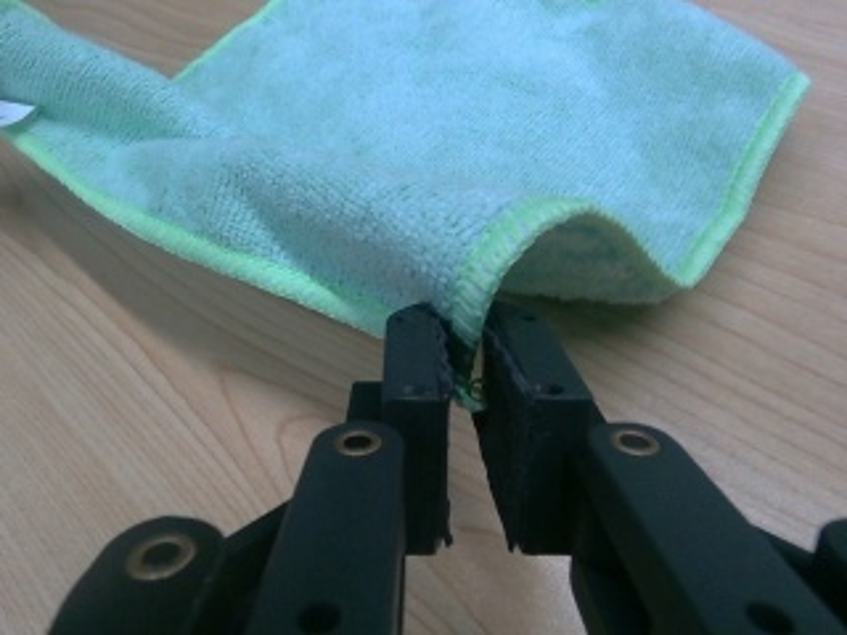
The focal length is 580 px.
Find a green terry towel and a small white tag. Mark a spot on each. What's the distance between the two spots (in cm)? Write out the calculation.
Green terry towel: pixel (398, 152), depth ≈ 20.5 cm
Small white tag: pixel (1, 112), depth ≈ 19.9 cm
Gap across the image ≈ 13.9 cm
Depth gap = 20.5 − 19.9 = 0.6 cm
Total distance = √(gap across the image² + depth gap²) = √(13.9² + 0.6²) = 13.9 cm
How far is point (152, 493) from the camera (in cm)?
14.5
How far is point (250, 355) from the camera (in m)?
0.17
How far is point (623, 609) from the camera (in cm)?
6.1
